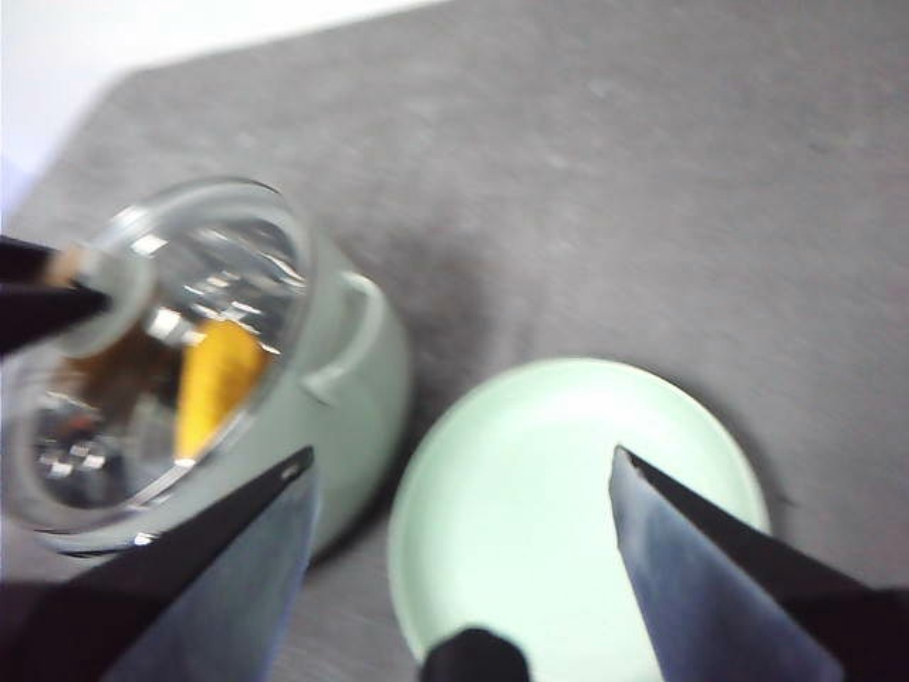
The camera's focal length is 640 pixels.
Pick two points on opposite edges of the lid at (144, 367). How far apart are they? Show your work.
Physical size ≈ 22.9 cm
Opposite edges: (44, 529), (259, 185)
Apparent size = sqrt((259 - 44)^2 + (529 - 185)^2) = 406 px
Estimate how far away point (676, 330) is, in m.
0.40
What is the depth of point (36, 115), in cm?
114.2
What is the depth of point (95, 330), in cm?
33.8
